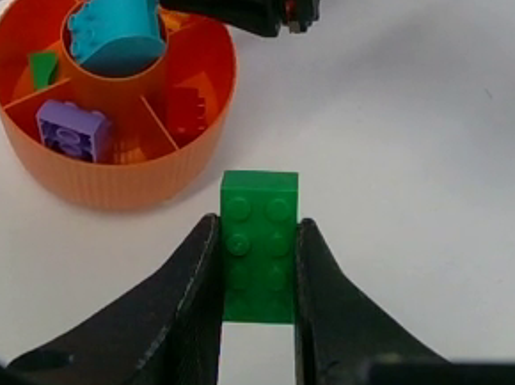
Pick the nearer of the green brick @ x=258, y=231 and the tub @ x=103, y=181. the green brick
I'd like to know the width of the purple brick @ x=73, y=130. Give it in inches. 1.6 in
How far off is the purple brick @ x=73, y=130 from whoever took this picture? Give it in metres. 0.376 m
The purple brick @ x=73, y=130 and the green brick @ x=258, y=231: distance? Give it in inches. 10.5 in
